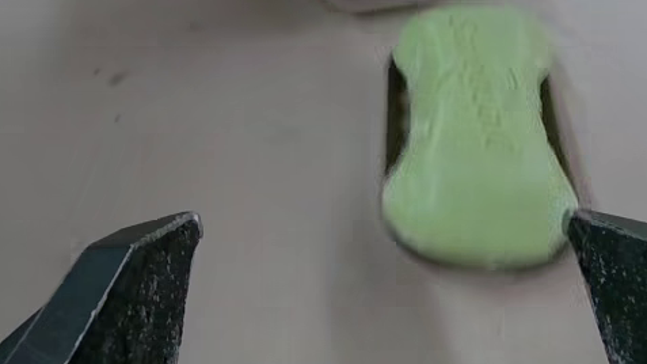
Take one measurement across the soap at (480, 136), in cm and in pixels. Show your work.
Real span ≈ 5.8 cm
Edges: (387, 131), (561, 141)
Span in pixels = √((561 - 387)² + (141 - 131)²) = 174 px
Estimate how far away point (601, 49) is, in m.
0.206
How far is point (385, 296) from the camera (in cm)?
14.8
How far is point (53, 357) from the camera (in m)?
0.058
